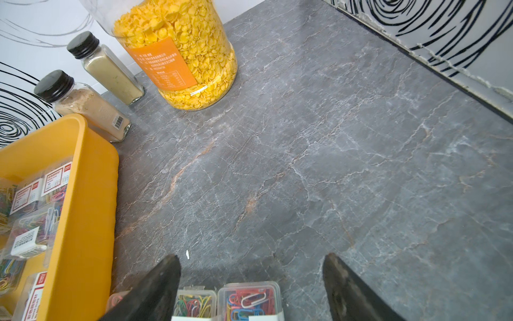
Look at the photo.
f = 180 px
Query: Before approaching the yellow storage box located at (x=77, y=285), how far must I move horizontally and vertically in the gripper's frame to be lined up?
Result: left: 15.6 centimeters, then down: 7.7 centimeters
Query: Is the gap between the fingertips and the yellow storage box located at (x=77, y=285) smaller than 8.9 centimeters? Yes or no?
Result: no
